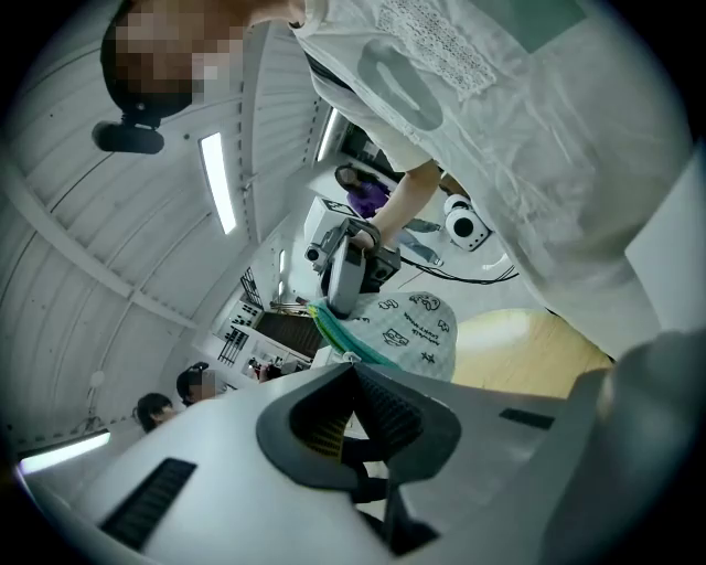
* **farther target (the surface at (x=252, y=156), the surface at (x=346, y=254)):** surface at (x=252, y=156)
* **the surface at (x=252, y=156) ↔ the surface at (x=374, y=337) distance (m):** 2.599
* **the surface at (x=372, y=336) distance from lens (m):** 0.149
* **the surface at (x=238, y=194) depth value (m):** 2.122
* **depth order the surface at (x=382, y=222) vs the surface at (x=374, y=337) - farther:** surface at (x=382, y=222)
